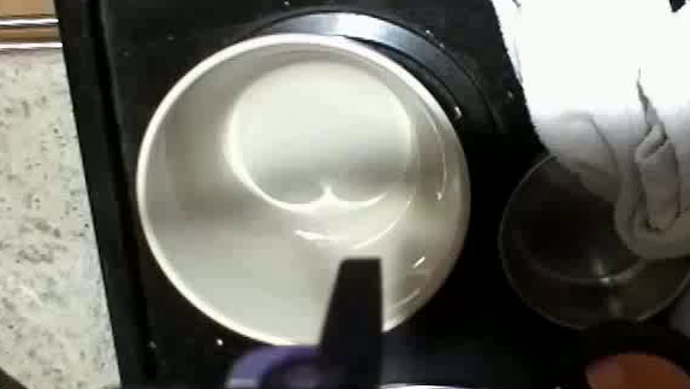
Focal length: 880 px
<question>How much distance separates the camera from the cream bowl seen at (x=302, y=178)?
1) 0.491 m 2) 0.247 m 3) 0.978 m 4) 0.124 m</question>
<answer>1)</answer>
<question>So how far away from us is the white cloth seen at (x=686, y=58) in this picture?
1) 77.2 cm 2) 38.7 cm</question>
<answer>2)</answer>
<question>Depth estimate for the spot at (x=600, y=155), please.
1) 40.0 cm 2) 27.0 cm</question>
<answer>1)</answer>
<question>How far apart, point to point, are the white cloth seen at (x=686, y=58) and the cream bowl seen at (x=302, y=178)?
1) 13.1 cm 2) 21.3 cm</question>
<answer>2)</answer>
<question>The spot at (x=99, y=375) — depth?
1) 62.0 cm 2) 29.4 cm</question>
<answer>1)</answer>
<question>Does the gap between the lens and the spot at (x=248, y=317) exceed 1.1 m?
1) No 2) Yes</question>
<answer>1)</answer>
